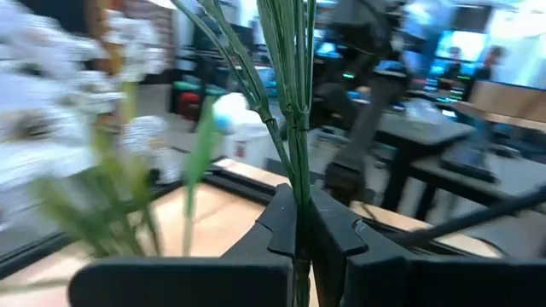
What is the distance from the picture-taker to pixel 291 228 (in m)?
0.071

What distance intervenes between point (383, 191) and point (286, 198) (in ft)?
3.370

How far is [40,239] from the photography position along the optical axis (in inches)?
16.99

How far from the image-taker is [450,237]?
2.093 feet

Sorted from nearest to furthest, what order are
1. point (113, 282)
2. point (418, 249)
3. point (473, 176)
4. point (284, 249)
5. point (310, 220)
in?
1. point (113, 282)
2. point (284, 249)
3. point (310, 220)
4. point (418, 249)
5. point (473, 176)

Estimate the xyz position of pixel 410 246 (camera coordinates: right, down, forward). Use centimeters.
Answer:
(27.5, 18.2, 55.7)

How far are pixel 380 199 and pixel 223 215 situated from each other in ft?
2.229

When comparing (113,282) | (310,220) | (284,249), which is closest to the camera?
(113,282)

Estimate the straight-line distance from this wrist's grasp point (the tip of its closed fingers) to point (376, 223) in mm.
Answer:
574

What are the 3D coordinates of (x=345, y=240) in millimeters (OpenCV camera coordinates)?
(16, 20, 65)

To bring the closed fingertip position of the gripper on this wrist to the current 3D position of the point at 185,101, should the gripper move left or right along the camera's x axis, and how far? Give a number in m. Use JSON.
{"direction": "left", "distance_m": 1.283}

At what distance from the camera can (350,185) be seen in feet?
1.796

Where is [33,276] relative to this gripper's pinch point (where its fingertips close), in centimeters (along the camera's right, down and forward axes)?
(-35.3, 15.2, 27.9)

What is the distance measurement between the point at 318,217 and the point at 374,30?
1.181 ft

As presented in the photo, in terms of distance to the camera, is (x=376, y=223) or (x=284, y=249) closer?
(x=284, y=249)

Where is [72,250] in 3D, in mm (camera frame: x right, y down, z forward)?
(-329, 153, 444)

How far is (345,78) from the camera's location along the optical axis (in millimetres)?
408

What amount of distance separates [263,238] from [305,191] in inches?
1.39

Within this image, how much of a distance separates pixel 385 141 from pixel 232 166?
1.830ft

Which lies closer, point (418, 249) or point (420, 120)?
point (418, 249)

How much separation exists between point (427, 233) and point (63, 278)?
2.062 ft

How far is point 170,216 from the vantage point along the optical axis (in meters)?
0.566

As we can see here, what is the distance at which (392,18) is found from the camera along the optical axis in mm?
401

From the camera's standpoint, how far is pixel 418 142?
3.160 ft

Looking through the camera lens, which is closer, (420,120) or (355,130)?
(355,130)

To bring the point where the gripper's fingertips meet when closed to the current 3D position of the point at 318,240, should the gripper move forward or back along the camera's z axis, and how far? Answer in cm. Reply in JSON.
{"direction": "back", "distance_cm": 2.6}

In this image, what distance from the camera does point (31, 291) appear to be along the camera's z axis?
36.6 cm
